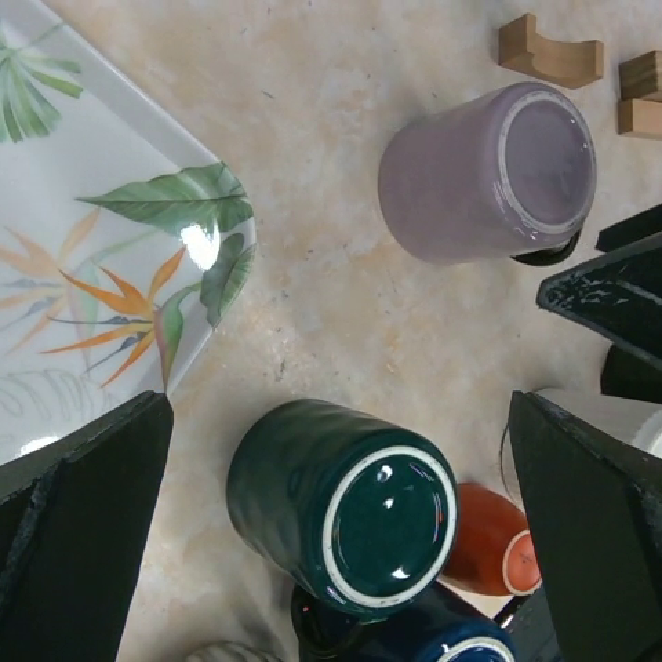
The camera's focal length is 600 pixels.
**Question:** which one's farther from the fingertips, the dark green mug @ <342, 504> or the small wooden block @ <658, 75>?
**Answer:** the small wooden block

**Question:** The small wooden block @ <658, 75> is where the tray @ <0, 226> has to end up. Which way does it move, left or right?
**Answer:** right

**Question:** Look at the small wooden block @ <658, 75>. Is the tray @ <0, 226> closer to the camera than that, or farther?
**Answer:** closer

**Question:** Image-space vertical direction needed to move the tray @ <0, 226> onto the dark green mug @ <342, 504>: up or down?
**Answer:** down

